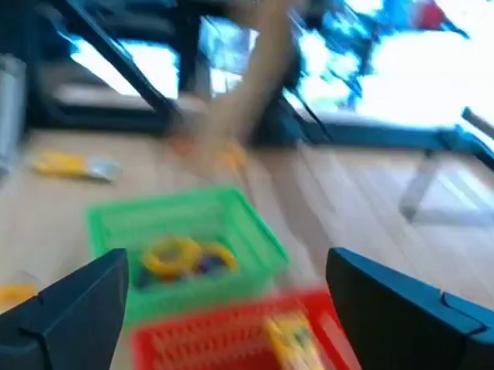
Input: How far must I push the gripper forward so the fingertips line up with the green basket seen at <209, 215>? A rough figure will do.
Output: Around 25 cm to go.
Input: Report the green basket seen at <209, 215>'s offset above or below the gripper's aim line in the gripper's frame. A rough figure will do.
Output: You'd move 9 cm down.
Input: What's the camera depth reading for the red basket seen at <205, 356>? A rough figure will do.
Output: I'd estimate 26 cm.
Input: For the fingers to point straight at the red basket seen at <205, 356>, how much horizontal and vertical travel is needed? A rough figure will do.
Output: That's 1 cm left and 14 cm down.
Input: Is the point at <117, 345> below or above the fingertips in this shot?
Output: In the shot, the point at <117, 345> is below the fingertips.
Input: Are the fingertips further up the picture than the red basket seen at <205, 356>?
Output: Yes.
